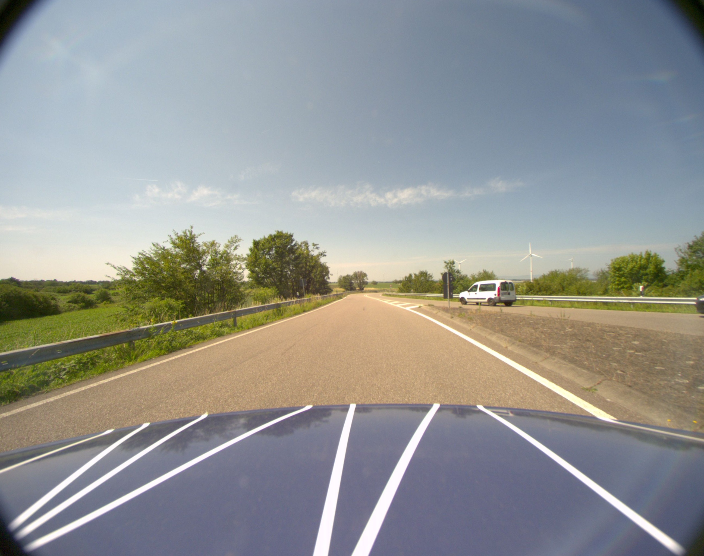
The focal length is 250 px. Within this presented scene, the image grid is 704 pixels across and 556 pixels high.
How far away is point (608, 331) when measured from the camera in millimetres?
6156

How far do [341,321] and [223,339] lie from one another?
4.78 metres

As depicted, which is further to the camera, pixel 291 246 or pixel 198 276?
pixel 291 246

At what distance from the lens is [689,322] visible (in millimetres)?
8377

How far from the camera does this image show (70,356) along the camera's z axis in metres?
4.84

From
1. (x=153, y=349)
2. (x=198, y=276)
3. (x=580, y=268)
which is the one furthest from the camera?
(x=580, y=268)

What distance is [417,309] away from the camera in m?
15.1

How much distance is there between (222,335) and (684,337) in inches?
509

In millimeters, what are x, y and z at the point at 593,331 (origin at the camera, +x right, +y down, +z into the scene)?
(6103, 1277, 6278)

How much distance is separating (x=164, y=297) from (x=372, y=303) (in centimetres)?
1459

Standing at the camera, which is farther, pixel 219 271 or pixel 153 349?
pixel 219 271

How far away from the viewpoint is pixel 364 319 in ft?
37.1

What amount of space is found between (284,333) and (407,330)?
170 inches

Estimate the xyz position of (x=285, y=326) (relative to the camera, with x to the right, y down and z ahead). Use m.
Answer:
(-2.87, 1.94, 10.45)

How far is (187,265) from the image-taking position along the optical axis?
1585 centimetres

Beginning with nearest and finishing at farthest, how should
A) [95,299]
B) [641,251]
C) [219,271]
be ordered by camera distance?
[219,271], [641,251], [95,299]

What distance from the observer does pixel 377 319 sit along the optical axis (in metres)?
11.2

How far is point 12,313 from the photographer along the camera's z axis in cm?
4390

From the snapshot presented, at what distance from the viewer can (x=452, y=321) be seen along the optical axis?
9.19m

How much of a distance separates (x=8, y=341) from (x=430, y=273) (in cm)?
5885

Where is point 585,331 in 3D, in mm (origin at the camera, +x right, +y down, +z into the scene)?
(5928, 1292, 6317)

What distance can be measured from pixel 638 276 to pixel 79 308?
128 metres

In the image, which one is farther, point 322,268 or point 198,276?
point 322,268
